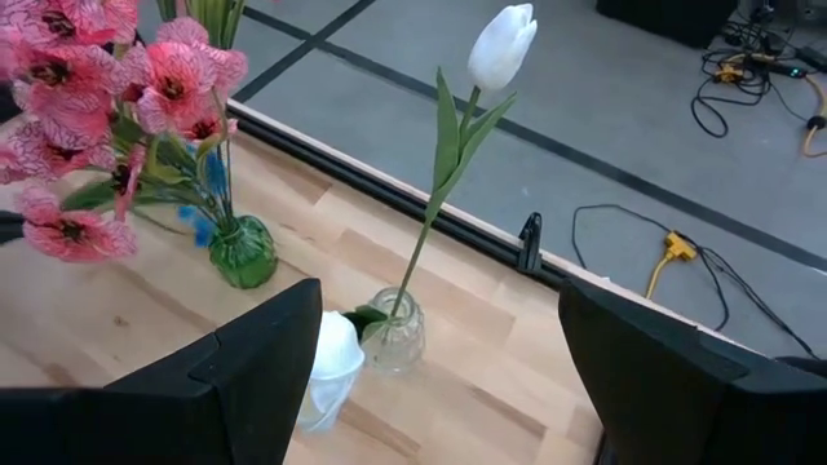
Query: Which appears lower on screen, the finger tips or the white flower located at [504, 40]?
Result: The finger tips
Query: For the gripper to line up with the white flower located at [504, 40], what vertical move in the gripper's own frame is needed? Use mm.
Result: Up by 70 millimetres
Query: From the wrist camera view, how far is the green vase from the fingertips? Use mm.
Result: Approximately 376 millimetres
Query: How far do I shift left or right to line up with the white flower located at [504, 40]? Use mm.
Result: Right by 37 millimetres
